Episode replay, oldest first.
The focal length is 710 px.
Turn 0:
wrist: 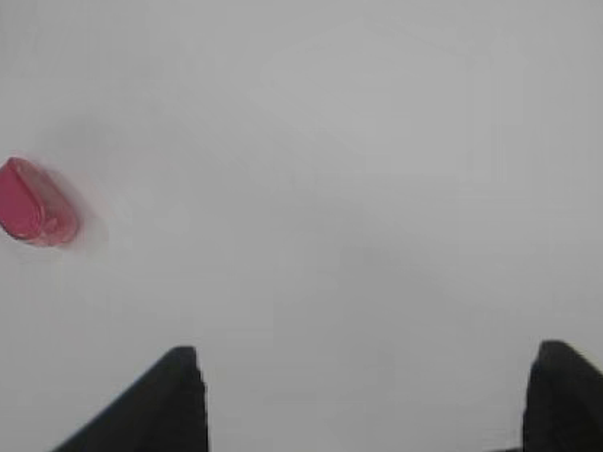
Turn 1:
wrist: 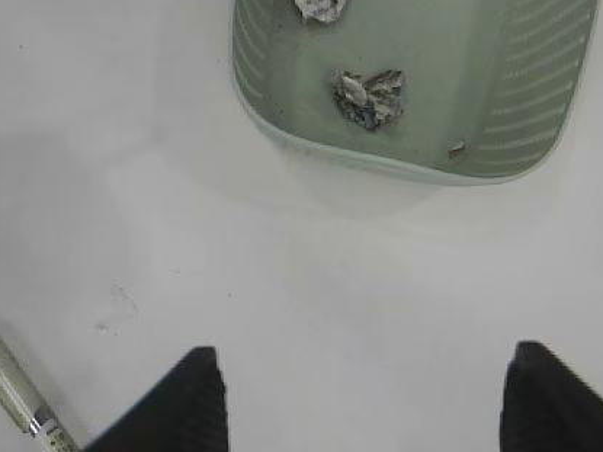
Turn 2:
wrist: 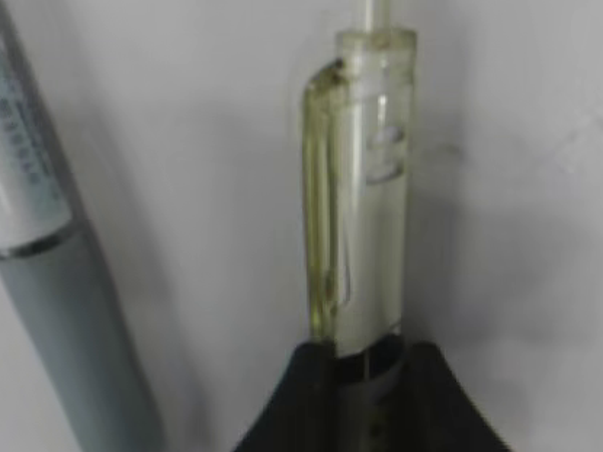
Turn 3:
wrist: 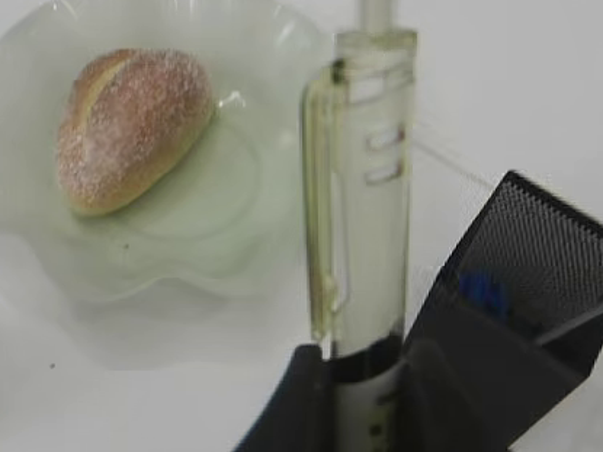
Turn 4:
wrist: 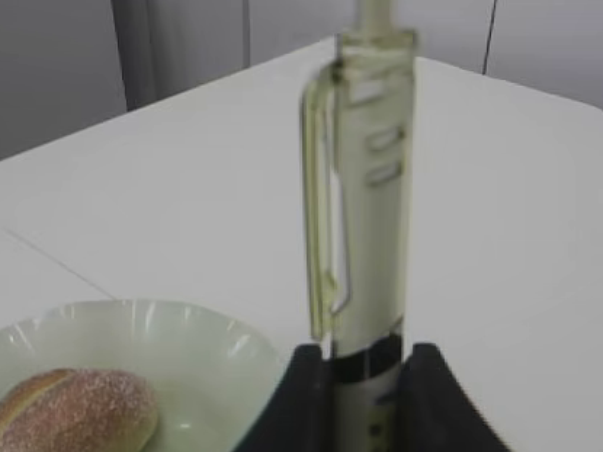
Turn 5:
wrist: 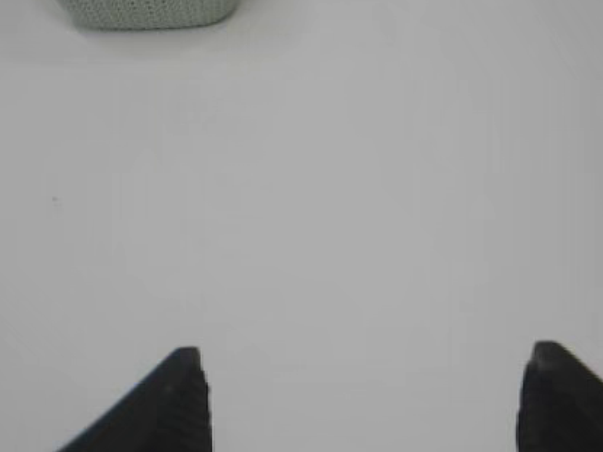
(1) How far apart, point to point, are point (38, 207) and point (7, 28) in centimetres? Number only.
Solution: 17.4
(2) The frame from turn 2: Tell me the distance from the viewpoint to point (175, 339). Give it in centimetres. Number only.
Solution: 12.0
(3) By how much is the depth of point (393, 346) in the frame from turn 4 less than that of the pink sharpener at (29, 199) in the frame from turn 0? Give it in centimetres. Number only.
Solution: 19.3
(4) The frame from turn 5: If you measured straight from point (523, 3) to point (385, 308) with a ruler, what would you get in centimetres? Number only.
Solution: 28.9
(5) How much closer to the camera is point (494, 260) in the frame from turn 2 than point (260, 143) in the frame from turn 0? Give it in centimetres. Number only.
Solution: 22.2
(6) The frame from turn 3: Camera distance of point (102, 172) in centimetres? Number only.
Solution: 38.2
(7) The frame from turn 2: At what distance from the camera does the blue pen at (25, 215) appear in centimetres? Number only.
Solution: 11.2
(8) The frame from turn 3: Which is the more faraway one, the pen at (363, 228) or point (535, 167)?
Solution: point (535, 167)
